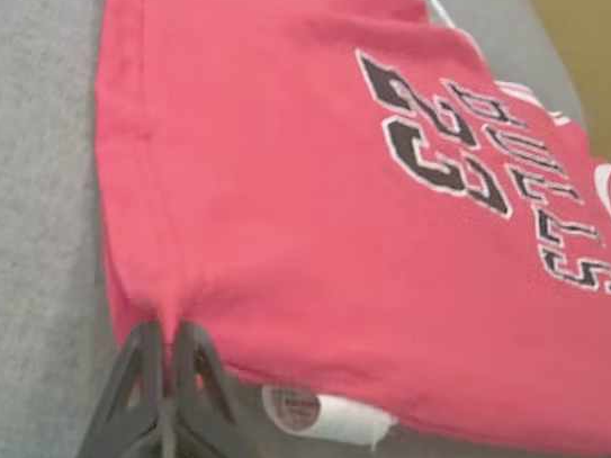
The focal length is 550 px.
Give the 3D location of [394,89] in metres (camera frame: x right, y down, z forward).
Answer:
(0.044, -0.072, 0.317)

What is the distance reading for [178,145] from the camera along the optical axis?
0.597 ft

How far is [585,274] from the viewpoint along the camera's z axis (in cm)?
31.0

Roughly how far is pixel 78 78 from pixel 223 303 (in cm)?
9.2

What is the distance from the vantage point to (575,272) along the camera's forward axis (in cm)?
30.5

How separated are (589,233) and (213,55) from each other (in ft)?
0.788

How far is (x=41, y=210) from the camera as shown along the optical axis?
0.139m

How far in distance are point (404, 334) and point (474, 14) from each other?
592 millimetres

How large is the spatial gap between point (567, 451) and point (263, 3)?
0.227 meters

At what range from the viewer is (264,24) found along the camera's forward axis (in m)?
0.268

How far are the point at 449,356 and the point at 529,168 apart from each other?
20.8 centimetres

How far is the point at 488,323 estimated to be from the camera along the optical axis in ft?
0.733

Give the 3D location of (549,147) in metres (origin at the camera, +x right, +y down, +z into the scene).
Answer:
(0.156, -0.051, 0.417)

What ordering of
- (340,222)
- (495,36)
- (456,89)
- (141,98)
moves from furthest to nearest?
(495,36), (456,89), (340,222), (141,98)

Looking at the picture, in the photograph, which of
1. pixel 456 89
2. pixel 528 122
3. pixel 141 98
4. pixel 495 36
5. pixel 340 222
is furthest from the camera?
pixel 495 36

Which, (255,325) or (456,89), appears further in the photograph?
(456,89)

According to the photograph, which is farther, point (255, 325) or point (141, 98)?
point (141, 98)

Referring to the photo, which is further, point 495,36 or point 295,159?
point 495,36

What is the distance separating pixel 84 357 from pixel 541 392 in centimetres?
15.8

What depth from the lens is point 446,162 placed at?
0.299 metres

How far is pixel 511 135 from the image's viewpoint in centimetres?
38.7

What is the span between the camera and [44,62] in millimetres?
168

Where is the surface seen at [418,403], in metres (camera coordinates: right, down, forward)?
(0.031, 0.049, 0.163)
